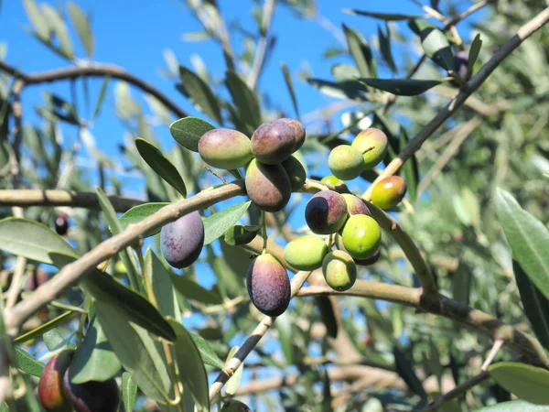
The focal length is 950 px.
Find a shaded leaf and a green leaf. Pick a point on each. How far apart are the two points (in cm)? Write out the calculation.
Shaded leaf: at (134, 351), depth ~ 34.5 cm
Green leaf: at (121, 298), depth ~ 33.4 cm
Offset in the image plane ~ 2.0 cm
Depth offset = 34.5 - 33.4 = 1.1 cm
Straight-line distance = sqrt(offset in the image plane**2 + depth offset**2) = sqrt(2.0**2 + 1.1**2) = 2.3 cm
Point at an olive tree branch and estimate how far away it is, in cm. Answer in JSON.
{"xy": [113, 250], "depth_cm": 31.6}
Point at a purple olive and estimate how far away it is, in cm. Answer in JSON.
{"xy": [182, 240], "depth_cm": 37.6}
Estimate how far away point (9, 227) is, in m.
0.34
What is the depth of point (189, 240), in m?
0.38
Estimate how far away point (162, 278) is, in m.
0.38
